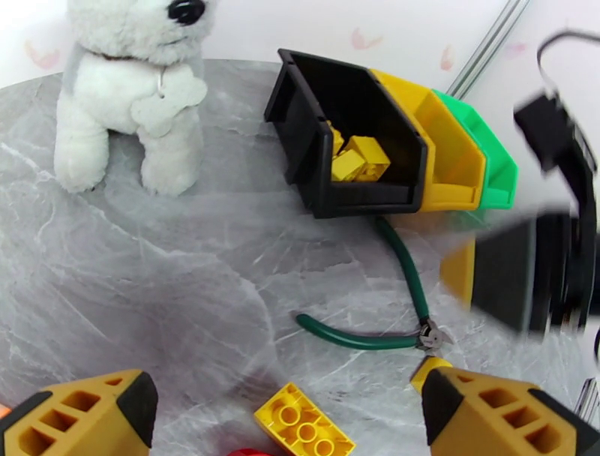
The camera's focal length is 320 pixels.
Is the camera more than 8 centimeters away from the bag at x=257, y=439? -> I don't see any bag in this image.
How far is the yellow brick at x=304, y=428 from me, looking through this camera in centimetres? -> 16.7 centimeters
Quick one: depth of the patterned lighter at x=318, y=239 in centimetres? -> I can't answer that: there isn't a patterned lighter in the photo.
